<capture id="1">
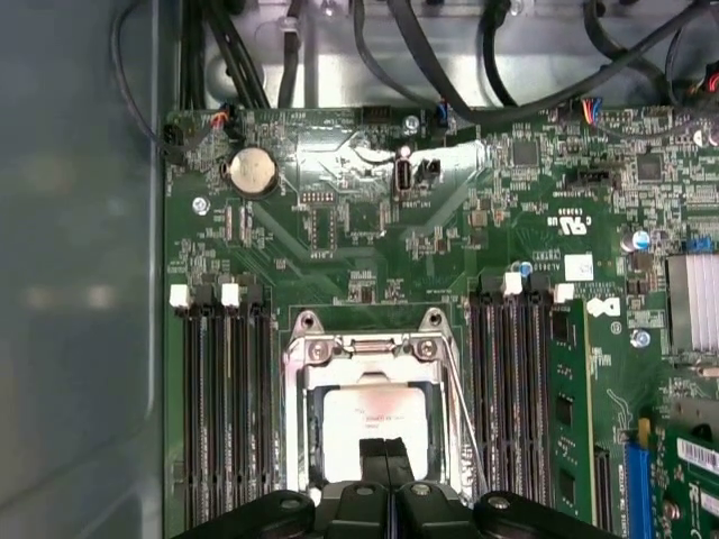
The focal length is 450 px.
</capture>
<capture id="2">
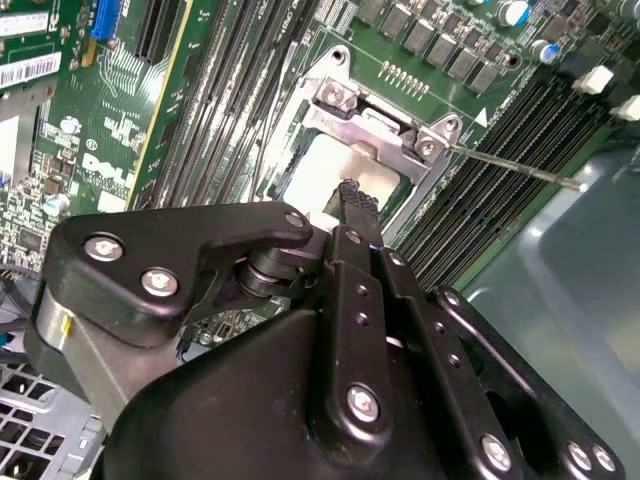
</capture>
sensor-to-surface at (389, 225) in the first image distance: 199 mm
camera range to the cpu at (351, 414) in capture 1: 185 mm
